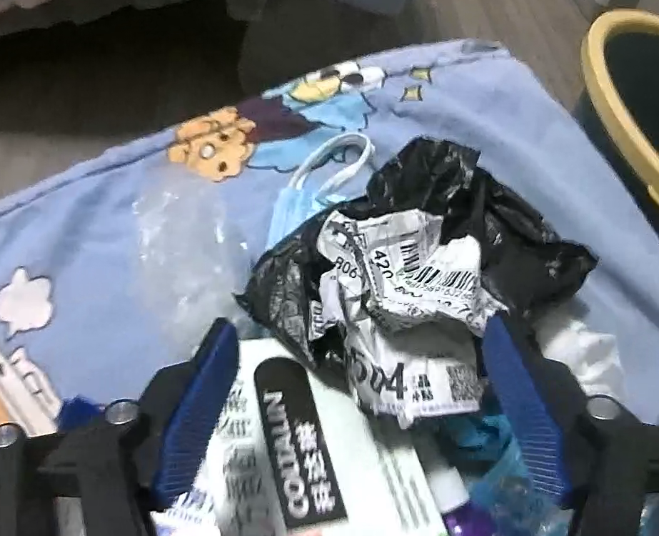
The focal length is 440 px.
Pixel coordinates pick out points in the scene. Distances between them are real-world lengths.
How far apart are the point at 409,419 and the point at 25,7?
664 millimetres

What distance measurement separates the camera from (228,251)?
226 millimetres

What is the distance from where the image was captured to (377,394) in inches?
5.54

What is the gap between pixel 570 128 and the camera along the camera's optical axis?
0.825ft

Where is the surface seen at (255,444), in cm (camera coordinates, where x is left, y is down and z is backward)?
(2.5, 6.0, -13.9)

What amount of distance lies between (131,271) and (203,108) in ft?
1.33

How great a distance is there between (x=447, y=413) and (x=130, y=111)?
0.60 meters

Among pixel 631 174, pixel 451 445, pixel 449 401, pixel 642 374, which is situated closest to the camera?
pixel 449 401

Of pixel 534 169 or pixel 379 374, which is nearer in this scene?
pixel 379 374

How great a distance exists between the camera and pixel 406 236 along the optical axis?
0.523 ft

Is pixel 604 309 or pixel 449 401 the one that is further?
pixel 604 309

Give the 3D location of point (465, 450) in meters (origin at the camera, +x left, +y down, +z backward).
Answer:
(-0.054, 0.077, -0.165)

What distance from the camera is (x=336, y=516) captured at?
0.13m

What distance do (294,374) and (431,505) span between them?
67 mm

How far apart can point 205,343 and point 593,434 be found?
3.50 inches

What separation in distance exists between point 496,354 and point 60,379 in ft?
0.69

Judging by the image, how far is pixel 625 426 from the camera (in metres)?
0.07

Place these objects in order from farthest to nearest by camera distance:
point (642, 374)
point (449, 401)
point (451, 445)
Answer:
point (642, 374) > point (451, 445) > point (449, 401)

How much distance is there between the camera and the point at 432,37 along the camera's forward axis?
0.63 meters

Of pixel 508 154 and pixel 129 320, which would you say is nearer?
pixel 129 320

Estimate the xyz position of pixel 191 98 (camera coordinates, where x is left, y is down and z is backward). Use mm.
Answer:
(199, -234, -567)

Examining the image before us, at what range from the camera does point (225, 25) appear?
0.63m

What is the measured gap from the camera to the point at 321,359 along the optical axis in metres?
0.16
